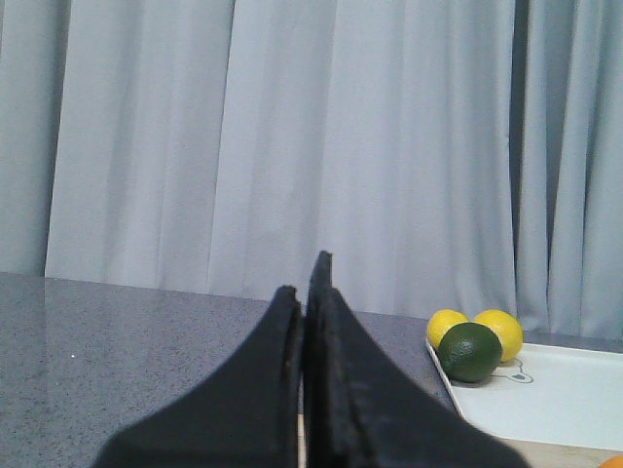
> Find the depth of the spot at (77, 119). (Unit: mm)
829 millimetres
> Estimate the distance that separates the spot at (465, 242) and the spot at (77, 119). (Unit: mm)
695 millimetres
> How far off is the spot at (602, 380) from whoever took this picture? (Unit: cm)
62.6 centimetres
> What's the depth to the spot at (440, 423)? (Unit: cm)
6.6 centimetres
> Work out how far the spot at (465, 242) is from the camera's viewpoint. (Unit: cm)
80.4 centimetres
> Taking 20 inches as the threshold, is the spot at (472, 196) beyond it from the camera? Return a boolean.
True
